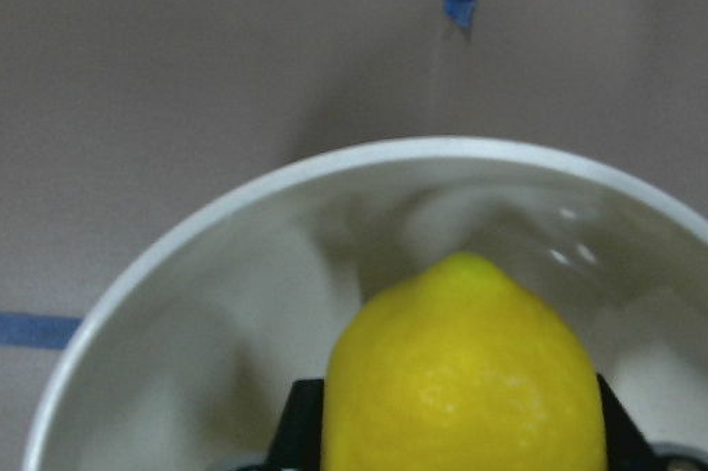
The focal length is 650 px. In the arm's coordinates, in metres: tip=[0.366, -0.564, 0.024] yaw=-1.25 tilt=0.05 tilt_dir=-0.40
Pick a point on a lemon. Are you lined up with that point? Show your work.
Lemon: at (462, 399)
Spot straight below the gripper: (445, 409)
Error right in the image ≈ 0.000 m
Error up in the image ≈ 0.019 m
Image right, in the arm's axes = (cos(yaw), sin(yaw)) = (cos(-1.25), sin(-1.25)) = (0.315, -0.949)
Image up, in the arm's axes = (-sin(yaw), cos(yaw)) = (0.949, 0.315)
Move = error right · image right + error up · image up = 0.000 · (0.315, -0.949) + 0.019 · (0.949, 0.315) = (0.018, 0.006) m
Target = tip + move = (0.366, -0.564) + (0.018, 0.006) = (0.384, -0.558) m
Length of the move = √(0.018² + 0.006²) = 0.019 m
Lined up (within 0.02 m)? 0.019 < 0.02, so yes
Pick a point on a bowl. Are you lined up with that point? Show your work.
Bowl: at (409, 154)
Spot straight below the gripper: (445, 409)
Error right in the image ≈ -0.007 m
Error up in the image ≈ 0.064 m
Image right, in the arm's axes = (cos(yaw), sin(yaw)) = (cos(-1.25), sin(-1.25)) = (0.315, -0.949)
Image up, in the arm's axes = (-sin(yaw), cos(yaw)) = (0.949, 0.315)
Move = error right · image right + error up · image up = -0.007 · (0.315, -0.949) + 0.064 · (0.949, 0.315) = (0.059, 0.027) m
Target = tip + move = (0.366, -0.564) + (0.059, 0.027) = (0.425, -0.537) m
Length of the move = √(0.059² + 0.027²) = 0.065 m
Lined up (within 0.02 m)? 0.065 ≥ 0.02, so no
